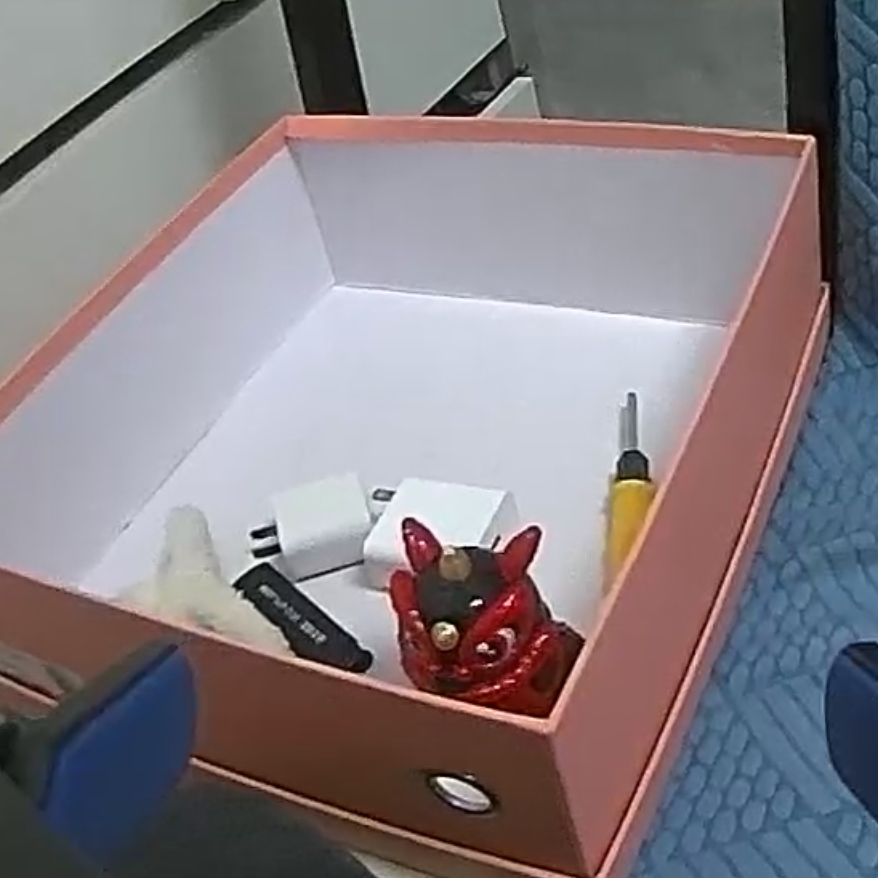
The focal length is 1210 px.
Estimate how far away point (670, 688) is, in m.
0.410
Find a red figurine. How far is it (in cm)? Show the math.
Pixel: (478, 622)
Edges: (394, 614), (567, 624)
Span in pixels = √((567 − 394)² + (624 − 614)²) = 173 px
Physical span ≈ 6.3 cm
Depth = focal length × physical span ÷ span in pixels = 1210 × 6.3 ÷ 173 = 44.1 cm
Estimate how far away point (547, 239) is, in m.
0.642
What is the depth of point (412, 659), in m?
0.423
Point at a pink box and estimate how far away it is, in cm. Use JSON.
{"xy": [662, 510], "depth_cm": 37.5}
